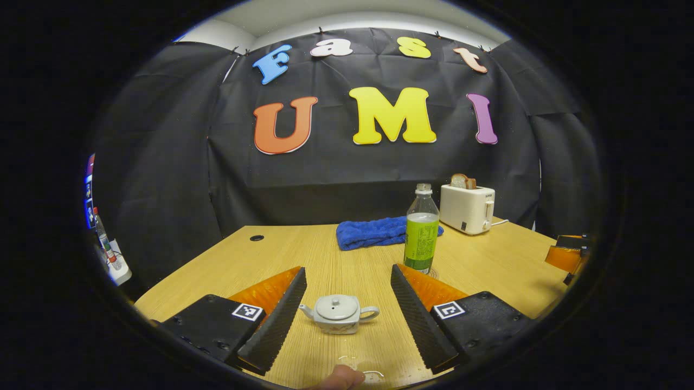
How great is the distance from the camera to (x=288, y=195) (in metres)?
0.665

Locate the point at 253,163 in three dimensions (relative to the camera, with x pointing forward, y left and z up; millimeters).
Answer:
(650, 393, 178)

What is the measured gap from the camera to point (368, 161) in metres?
0.633

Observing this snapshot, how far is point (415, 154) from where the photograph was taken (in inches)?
24.08

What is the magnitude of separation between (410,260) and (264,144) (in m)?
0.706

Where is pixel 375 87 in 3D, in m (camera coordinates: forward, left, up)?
(0.586, -0.127, 0.546)

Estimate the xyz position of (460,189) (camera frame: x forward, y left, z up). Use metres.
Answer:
(0.465, -0.364, 0.039)

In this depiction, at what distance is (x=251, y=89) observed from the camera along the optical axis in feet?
2.031

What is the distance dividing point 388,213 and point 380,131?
0.368 meters

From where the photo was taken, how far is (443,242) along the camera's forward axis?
0.423 metres

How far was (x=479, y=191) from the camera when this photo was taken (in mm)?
394

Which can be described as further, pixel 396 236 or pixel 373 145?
pixel 373 145

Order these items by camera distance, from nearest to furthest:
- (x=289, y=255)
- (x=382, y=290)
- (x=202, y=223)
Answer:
(x=382, y=290) → (x=289, y=255) → (x=202, y=223)

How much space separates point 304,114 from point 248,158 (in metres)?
0.324

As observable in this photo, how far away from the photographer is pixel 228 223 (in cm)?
69.6

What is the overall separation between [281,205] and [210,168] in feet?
1.426

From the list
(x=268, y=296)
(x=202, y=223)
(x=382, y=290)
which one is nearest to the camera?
(x=268, y=296)

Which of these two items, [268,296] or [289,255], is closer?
[268,296]

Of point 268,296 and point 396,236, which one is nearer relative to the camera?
point 268,296

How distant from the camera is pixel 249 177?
654mm

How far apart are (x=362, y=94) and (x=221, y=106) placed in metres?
0.721

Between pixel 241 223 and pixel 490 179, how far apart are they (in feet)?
3.838

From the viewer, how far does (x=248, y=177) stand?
654mm
